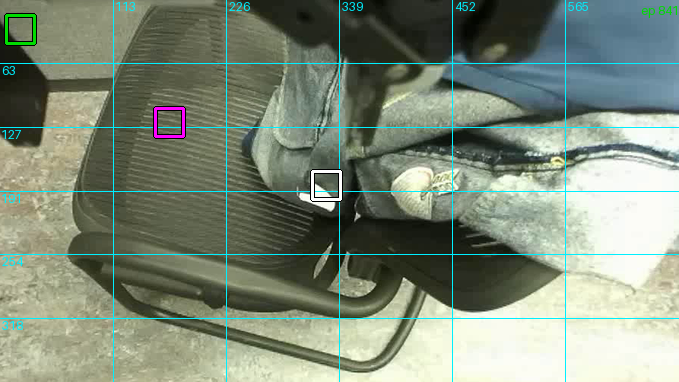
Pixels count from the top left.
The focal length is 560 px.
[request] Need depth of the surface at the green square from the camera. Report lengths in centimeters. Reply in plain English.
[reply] The surface at the green square sits about 142 centimeters away.
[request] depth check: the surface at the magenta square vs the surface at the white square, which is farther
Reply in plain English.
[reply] Looks like the surface at the magenta square.
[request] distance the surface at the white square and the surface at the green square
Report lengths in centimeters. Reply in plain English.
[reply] My estimate is 123 centimeters.
